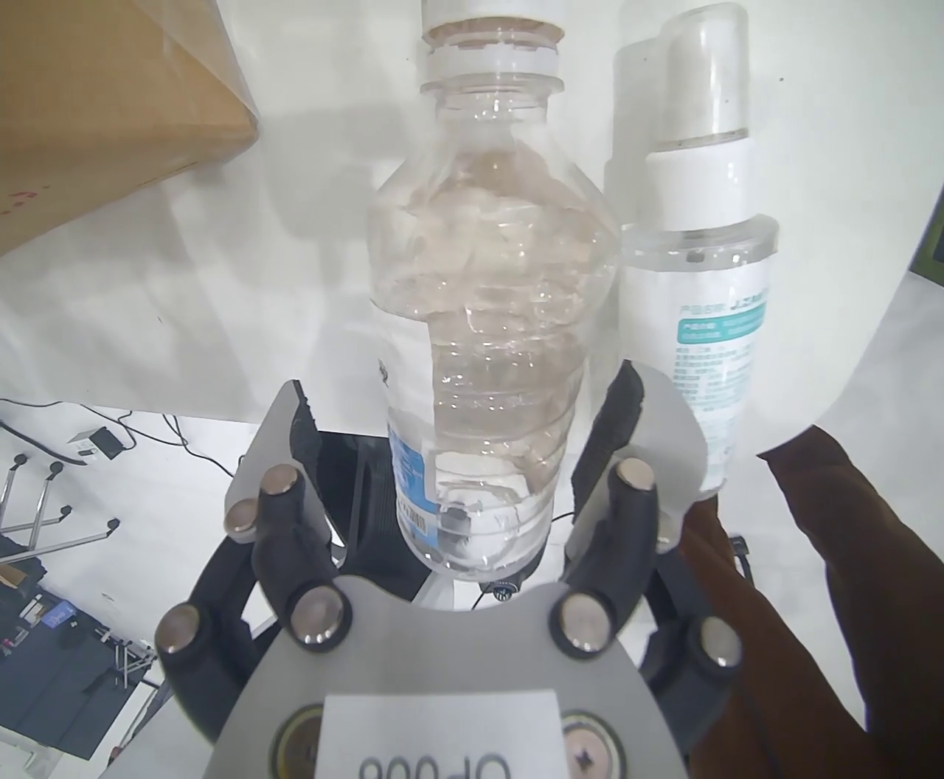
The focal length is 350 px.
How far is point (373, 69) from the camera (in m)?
0.106
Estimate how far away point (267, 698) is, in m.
0.047
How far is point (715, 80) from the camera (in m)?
0.073
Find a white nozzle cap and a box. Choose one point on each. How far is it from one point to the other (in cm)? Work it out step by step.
White nozzle cap: pixel (706, 74), depth ~ 7.3 cm
Box: pixel (116, 96), depth ~ 7.4 cm
Offset across the image ~ 13.7 cm
Depth offset = 7.4 - 7.3 = 0.1 cm
Total distance = sqrt(offset across the image**2 + depth offset**2) = sqrt(13.7**2 + 0.1**2) = 13.7 cm
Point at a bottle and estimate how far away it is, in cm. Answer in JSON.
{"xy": [480, 372], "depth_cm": 8.8}
